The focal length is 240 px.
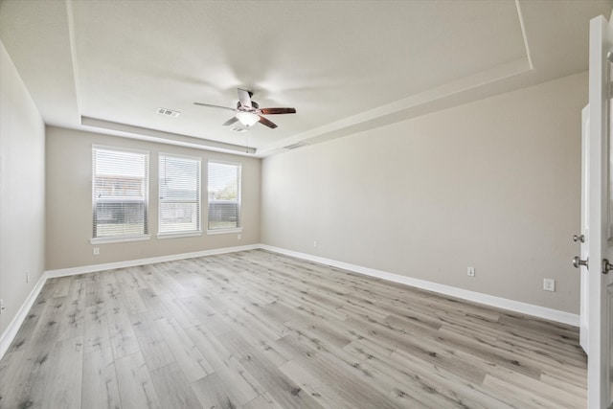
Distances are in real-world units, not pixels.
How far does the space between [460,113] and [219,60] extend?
9.94 feet

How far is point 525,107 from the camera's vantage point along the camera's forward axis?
277 centimetres

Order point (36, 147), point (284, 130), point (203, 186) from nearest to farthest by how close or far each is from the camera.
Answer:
point (36, 147) < point (284, 130) < point (203, 186)

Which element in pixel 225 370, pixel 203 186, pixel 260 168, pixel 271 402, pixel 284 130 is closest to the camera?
pixel 271 402

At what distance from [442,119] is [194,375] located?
3981 millimetres

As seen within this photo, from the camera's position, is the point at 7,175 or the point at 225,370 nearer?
the point at 225,370

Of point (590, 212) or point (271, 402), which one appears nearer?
point (590, 212)

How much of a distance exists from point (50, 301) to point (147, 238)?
6.59ft

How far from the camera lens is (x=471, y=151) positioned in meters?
3.17

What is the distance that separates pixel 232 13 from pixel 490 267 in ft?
12.5

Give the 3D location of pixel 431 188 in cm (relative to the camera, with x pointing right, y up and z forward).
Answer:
(181, 24, 354)

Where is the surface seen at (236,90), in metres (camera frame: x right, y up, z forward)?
(-0.89, 1.45, 3.10)

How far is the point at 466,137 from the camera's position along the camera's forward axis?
3.20 meters

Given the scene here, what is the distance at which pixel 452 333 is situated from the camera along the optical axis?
2.35 m

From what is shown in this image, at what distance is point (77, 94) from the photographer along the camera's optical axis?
2.90 metres

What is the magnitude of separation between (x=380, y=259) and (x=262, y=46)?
346cm

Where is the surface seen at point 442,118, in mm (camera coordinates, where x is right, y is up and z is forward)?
(1898, 1199, 3395)

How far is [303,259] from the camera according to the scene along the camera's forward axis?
5512 mm

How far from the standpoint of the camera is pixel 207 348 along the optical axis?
2.10 metres

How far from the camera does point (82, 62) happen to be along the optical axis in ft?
8.13

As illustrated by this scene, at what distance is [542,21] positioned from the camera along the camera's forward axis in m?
1.80

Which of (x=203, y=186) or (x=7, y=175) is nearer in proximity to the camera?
(x=7, y=175)

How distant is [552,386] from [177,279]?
14.7 feet
